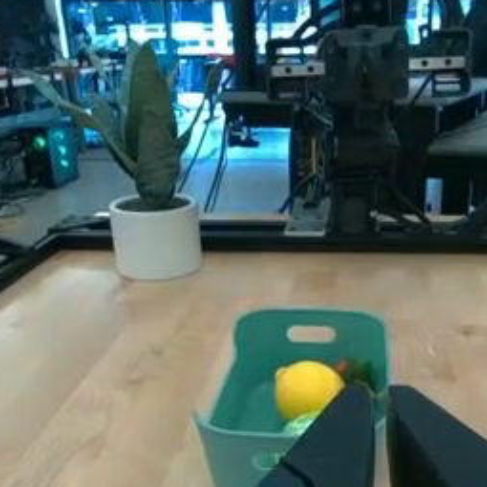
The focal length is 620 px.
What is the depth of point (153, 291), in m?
0.634
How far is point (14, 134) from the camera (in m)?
3.969
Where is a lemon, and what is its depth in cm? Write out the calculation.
Location: (308, 381)
Edges: (276, 397), (339, 375)
Size in pixels = √((339 − 276)² + (397 − 375)²) = 67 px
Physical size ≈ 4.2 cm
Depth = focal length × physical size / size in pixels = 620 × 4.2 / 67 = 38.9 cm
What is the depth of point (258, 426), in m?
0.400
